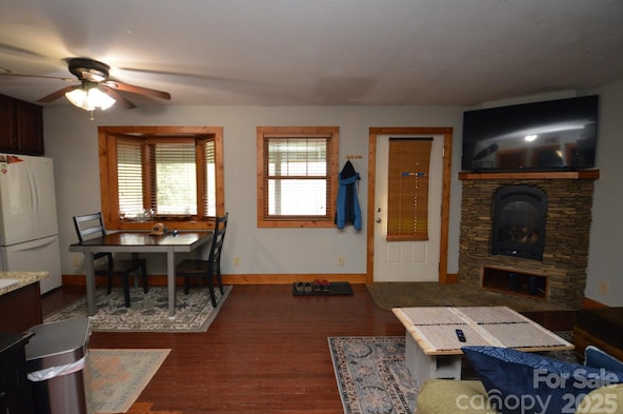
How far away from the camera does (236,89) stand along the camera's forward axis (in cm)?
327

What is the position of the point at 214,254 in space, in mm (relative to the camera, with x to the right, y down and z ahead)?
(-1127, 547, 3383)

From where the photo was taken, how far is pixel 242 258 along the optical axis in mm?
4174

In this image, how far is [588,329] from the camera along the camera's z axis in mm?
2344

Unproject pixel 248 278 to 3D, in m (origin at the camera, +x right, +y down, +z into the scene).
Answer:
(-0.90, 1.02, 4.19)

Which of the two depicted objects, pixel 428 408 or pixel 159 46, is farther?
pixel 159 46

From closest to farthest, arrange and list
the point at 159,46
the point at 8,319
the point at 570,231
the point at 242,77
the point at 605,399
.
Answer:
the point at 605,399 → the point at 8,319 → the point at 159,46 → the point at 242,77 → the point at 570,231

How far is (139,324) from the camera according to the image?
2.96 meters

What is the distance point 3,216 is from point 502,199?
19.3 ft

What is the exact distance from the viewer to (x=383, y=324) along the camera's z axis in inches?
120

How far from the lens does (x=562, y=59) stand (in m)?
2.60

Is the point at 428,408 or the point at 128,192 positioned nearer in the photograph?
the point at 428,408

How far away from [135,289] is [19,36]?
9.90 feet

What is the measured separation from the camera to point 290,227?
4.18 metres

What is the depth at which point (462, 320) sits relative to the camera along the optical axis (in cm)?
238

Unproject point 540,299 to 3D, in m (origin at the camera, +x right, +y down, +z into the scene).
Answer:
(2.77, 1.12, 3.65)

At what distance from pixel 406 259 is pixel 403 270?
159mm

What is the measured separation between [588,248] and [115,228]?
5.99 metres

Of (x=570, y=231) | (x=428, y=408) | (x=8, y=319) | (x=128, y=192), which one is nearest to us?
(x=428, y=408)

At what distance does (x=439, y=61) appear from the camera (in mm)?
2590

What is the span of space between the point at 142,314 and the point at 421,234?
368 centimetres

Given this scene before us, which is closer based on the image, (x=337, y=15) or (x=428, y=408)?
(x=428, y=408)

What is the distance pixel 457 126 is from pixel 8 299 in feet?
15.7
